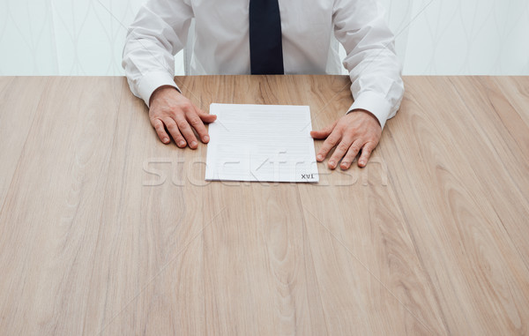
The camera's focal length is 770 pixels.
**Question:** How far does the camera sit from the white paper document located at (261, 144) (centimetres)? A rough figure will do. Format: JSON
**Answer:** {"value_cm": 154}

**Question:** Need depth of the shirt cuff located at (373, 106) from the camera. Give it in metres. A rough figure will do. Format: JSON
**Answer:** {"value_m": 1.59}

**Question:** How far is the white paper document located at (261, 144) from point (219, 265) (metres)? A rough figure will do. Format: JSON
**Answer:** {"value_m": 0.34}

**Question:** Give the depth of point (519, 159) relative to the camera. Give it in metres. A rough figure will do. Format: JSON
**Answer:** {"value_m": 1.53}

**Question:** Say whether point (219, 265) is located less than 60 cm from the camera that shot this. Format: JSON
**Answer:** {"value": false}

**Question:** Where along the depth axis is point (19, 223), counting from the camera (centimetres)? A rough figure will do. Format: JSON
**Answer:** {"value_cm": 134}

